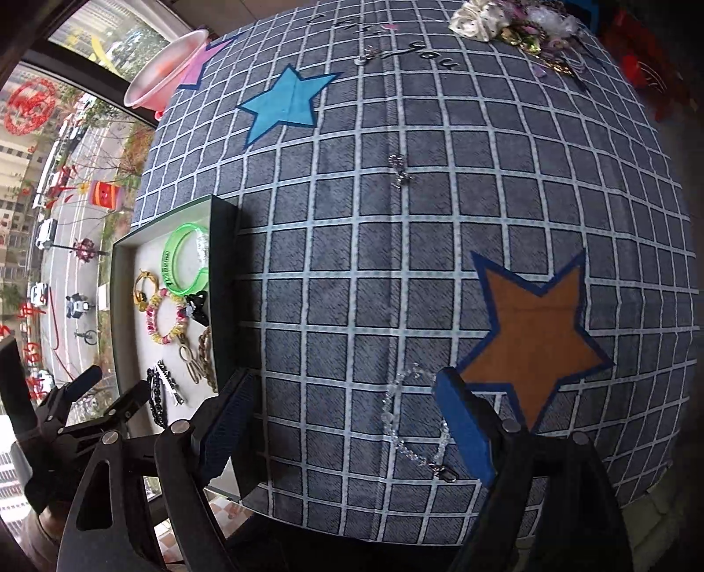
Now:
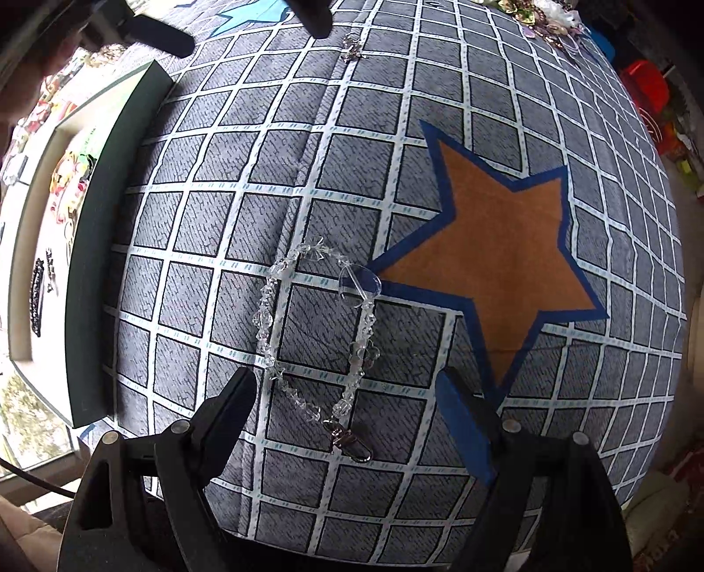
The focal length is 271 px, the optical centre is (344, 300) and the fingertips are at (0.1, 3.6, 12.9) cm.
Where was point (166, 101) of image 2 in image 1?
[240, 231]
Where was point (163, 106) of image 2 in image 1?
[239, 236]
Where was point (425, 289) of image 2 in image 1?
[483, 383]
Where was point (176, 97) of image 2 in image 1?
[248, 228]
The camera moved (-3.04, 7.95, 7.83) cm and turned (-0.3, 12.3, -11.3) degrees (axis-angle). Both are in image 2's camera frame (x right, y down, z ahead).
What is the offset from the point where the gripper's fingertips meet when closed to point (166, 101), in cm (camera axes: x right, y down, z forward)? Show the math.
Match in image 1: (240, 231)
Lens distortion: too large to triangulate
Estimated depth ≈ 13.4 cm
Right of the camera ≈ -14.0 cm
Down from the camera ≈ -15.7 cm
Offset = (right, down, depth) − fingertips = (-14.0, -15.7, 13.4) − (0.1, 3.6, 12.9) = (-14.1, -19.3, 0.5) cm
Between the fingers? no
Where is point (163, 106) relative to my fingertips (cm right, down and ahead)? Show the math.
Match in image 1: (239, 236)
Lens distortion: too large to triangulate
Estimated depth ≈ 13.4 cm
Right of the camera ≈ -14.2 cm
Down from the camera ≈ -15.1 cm
Offset = (right, down, depth) − fingertips = (-14.2, -15.1, 13.4) − (0.1, 3.6, 12.9) = (-14.3, -18.7, 0.5) cm
Between the fingers? no
